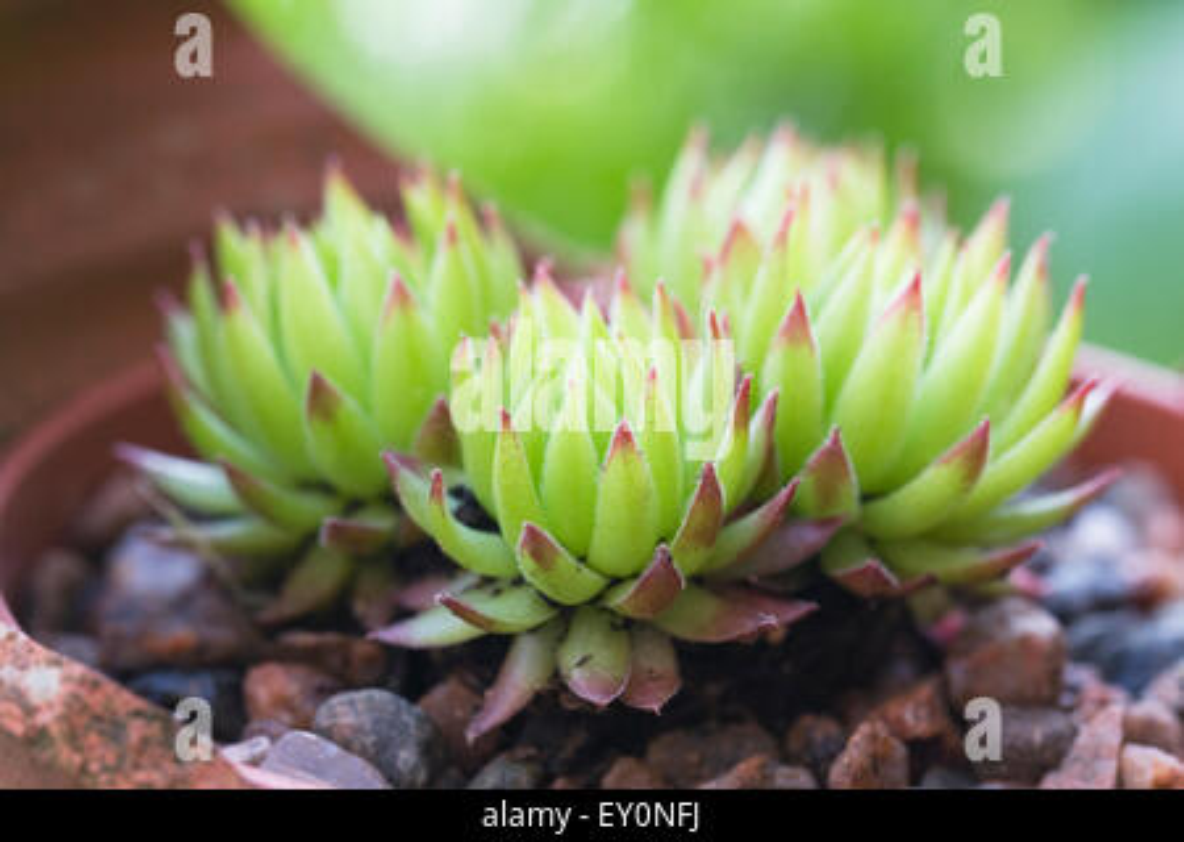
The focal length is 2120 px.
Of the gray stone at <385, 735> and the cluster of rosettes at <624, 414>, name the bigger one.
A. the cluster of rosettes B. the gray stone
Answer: A
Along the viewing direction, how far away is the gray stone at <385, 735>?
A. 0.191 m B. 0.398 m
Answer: A
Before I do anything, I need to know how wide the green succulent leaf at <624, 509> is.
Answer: 0.005 m
